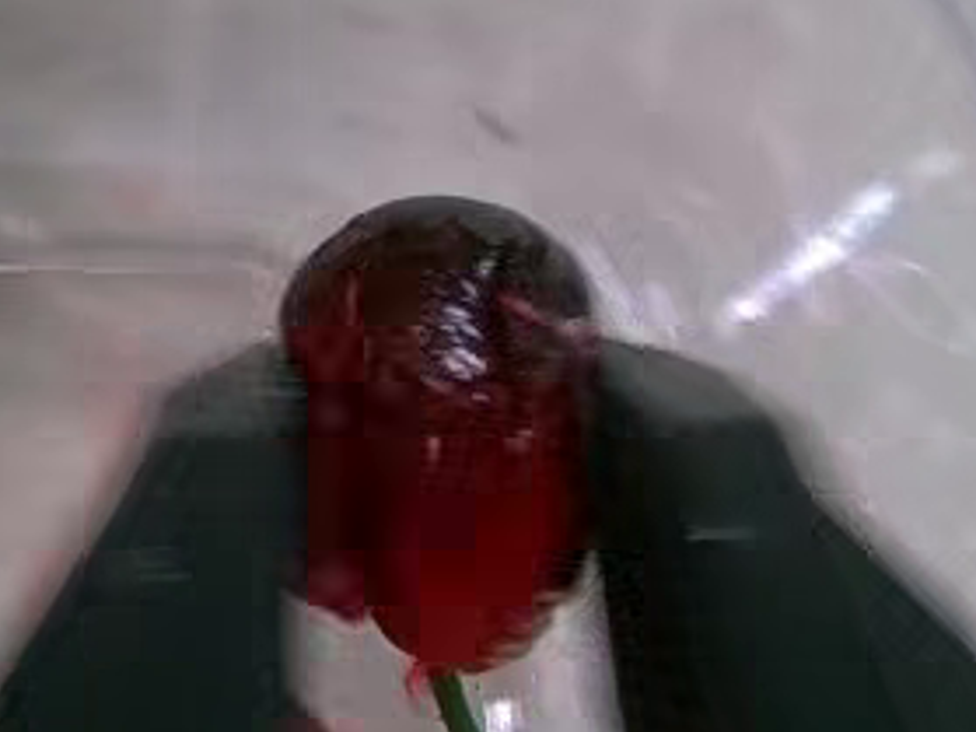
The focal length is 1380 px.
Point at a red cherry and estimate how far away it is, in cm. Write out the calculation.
Position in the image: (435, 320)
Endpoints: (437, 197), (437, 667)
Size in pixels = 667 - 197 = 470 px
Physical size ≈ 3.2 cm
Distance = focal length · physical size / size in pixels = 1380 · 3.2 / 470 = 9.4 cm
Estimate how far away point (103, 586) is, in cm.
7.1
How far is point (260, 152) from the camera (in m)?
0.16
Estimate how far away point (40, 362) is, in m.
0.14
